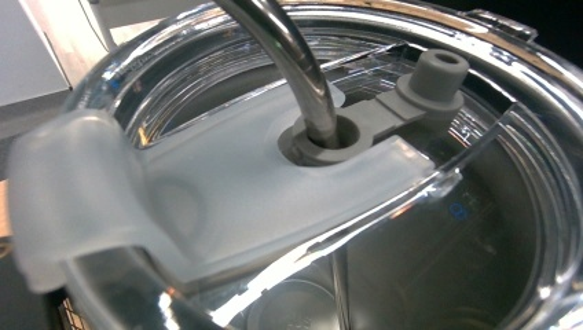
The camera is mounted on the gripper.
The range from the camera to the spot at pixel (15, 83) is 1.3 metres.
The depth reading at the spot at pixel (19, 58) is 1.3 metres.
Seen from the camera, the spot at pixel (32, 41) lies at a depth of 1.3 metres.
